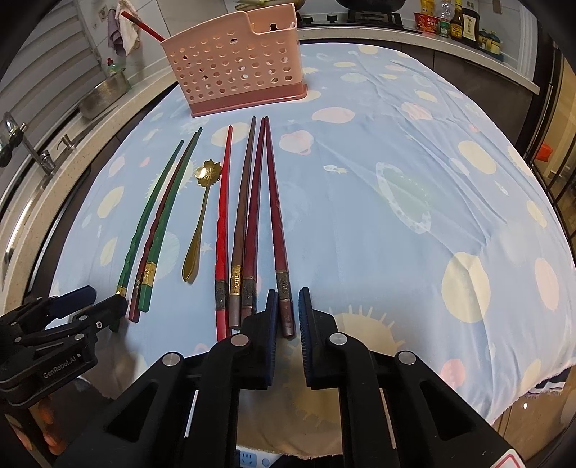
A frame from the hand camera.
Can you tell how much farther the camera is from point <206, 239> than from point <432, 253>? A rough figure will do. by 4cm
Can you tell how much farther the camera is from point <247, 110> than from point <256, 247>? A rough figure will do. by 12cm
Can you tell how much farther the camera is from point <232, 165> than from point <297, 324>? A rough figure will do. by 8cm
Give me the depth of point <424, 269>. A rough figure will do. I'd estimate 12cm.
Q: distance between point <432, 253> and point <232, 165>? A rough figure will do. Just about 18cm.
